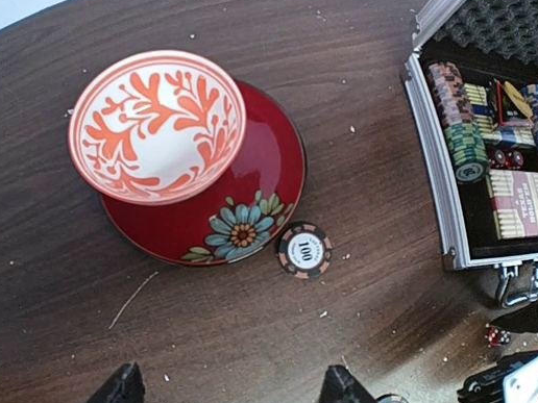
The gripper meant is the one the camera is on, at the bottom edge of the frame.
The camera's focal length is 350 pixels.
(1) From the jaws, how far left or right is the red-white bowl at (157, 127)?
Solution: Should be 5.7 cm left.
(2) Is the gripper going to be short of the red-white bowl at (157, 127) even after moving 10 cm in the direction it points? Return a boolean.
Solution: True
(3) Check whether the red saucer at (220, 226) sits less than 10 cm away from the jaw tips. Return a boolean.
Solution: False
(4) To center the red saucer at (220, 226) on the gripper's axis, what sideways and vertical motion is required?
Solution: The gripper should go 0.8 cm left and 3.3 cm down.
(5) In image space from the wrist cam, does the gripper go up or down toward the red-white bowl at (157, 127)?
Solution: Up in the wrist-cam view.
